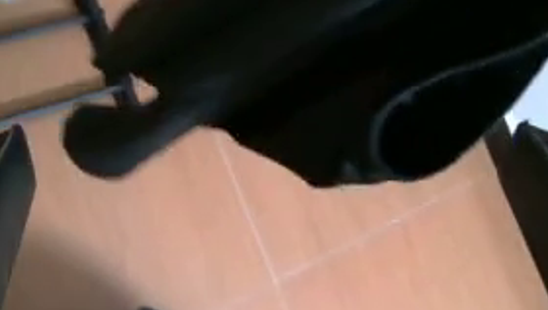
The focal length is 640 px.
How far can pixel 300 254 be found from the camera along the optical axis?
1.50 metres

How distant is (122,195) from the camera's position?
131.7 cm

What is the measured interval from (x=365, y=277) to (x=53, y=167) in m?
0.78

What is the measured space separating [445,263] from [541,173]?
158.5cm

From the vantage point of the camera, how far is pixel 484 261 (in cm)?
179.0

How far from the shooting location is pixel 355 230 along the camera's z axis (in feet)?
5.25

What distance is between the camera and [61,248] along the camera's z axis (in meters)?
1.23

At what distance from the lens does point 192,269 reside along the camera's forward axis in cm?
135.4

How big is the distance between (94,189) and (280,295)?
1.569 feet

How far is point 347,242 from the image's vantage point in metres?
1.58

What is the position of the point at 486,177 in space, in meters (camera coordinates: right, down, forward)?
(0.597, 0.064, 1.873)

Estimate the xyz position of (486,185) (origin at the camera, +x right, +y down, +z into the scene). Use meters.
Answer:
(0.595, 0.086, 1.865)

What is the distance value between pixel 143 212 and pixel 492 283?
998 millimetres

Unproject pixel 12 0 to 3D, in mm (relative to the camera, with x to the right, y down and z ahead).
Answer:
(-547, -322, 1311)

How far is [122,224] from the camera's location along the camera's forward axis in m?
1.30

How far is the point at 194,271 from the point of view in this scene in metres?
1.36

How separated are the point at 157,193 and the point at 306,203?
375 mm

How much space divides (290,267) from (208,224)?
224mm
